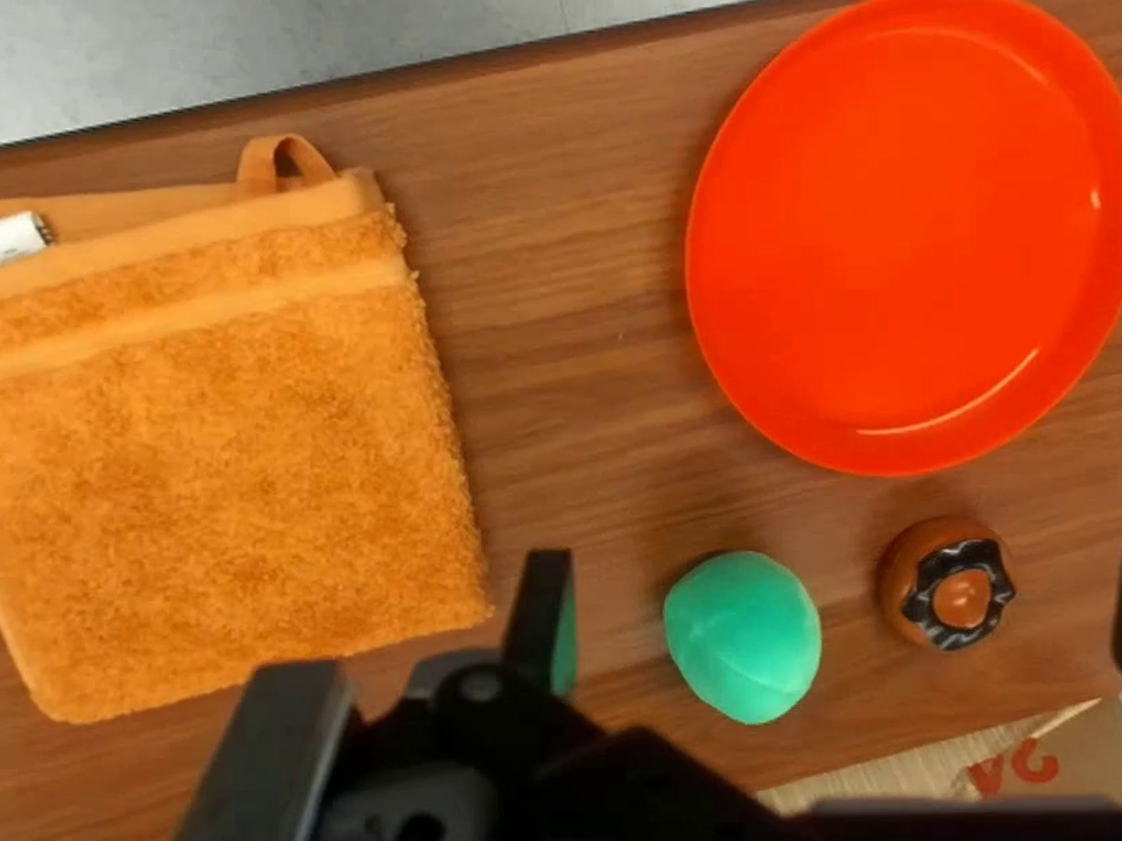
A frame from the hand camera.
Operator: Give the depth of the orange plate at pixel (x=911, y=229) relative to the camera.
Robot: 40.0 cm
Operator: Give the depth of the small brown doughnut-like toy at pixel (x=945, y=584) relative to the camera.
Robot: 44.2 cm
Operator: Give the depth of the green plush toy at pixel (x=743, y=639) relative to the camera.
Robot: 39.3 cm
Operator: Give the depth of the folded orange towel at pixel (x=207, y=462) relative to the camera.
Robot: 35.7 cm
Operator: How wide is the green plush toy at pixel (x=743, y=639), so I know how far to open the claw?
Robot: 6.2 cm
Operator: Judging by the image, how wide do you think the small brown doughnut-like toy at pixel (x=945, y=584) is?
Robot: 6.0 cm
